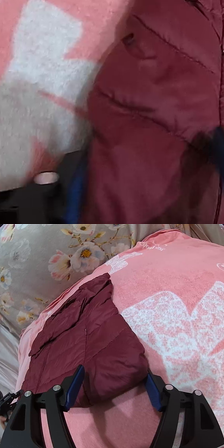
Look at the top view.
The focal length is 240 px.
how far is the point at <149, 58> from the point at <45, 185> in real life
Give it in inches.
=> The distance is about 3.6 inches.
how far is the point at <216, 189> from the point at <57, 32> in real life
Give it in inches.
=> The distance is about 5.0 inches.
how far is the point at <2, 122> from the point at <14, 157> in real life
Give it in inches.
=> The distance is about 0.7 inches.
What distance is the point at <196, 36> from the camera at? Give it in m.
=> 0.160 metres or so.
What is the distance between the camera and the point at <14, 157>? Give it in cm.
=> Its depth is about 11.1 centimetres.
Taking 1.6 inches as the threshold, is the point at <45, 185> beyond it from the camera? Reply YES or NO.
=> YES
